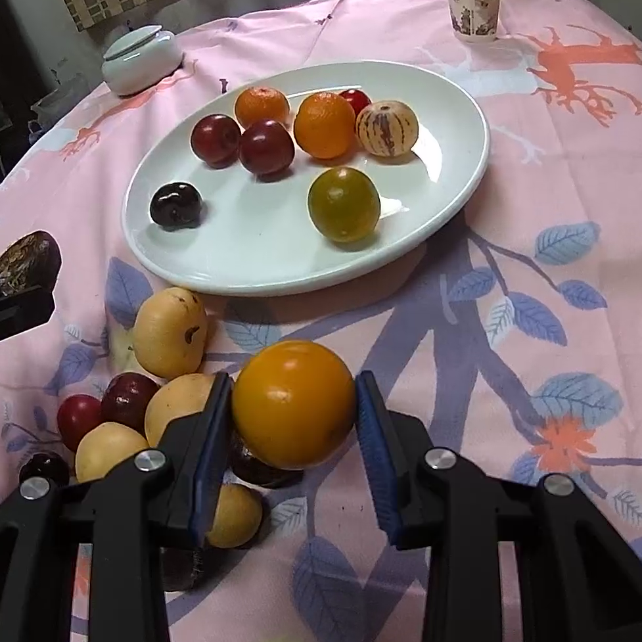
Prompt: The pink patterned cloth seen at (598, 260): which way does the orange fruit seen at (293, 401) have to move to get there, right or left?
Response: right

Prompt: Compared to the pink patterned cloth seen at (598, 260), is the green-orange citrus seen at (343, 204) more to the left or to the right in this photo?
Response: left

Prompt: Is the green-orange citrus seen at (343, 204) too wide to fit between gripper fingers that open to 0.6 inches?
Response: yep

